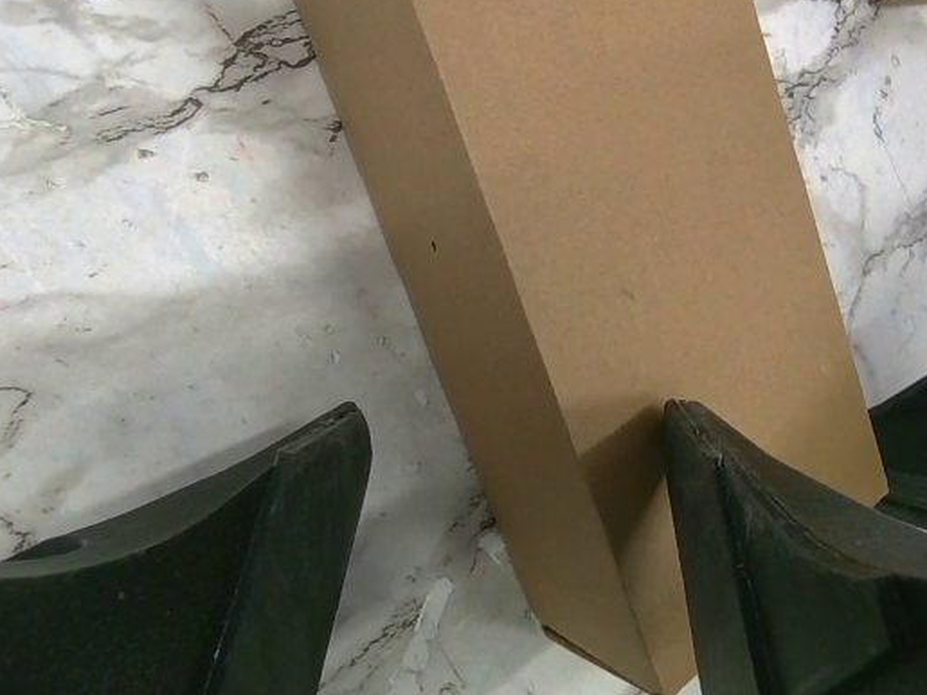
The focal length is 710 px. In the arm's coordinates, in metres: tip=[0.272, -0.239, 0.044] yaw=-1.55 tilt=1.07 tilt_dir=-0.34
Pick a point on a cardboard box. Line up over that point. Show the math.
Cardboard box: at (544, 63)
Going straight down, the gripper lands at: (514, 417)
Offset right in the picture ≈ -0.006 m (measured in the arm's xy plane; from this camera angle, the point appears right of the landing spot)
Offset up in the picture ≈ 0.068 m
Picture right, in the arm's axes = (cos(yaw), sin(yaw)) = (cos(-1.55), sin(-1.55)) = (0.021, -1.000)
Picture up, in the arm's axes = (-sin(yaw), cos(yaw)) = (1.000, 0.021)
Move = offset right * picture right + offset up * picture up = -0.006 * (0.021, -1.000) + 0.068 * (1.000, 0.021) = (0.068, 0.007) m
Goal = tip + move = (0.272, -0.239) + (0.068, 0.007) = (0.340, -0.232) m
Distance to move = sqrt(0.068^2 + 0.007^2) = 0.068 m
Lined up before moving (within 0.02 m)? 0.068 >= 0.02, so no
